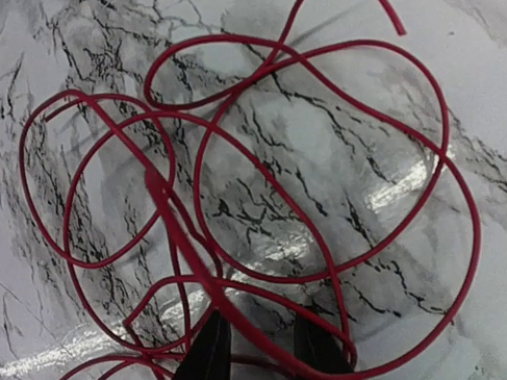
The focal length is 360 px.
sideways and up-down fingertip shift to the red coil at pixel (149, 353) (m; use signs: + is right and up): -0.038, -0.021
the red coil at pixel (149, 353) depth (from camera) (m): 0.103
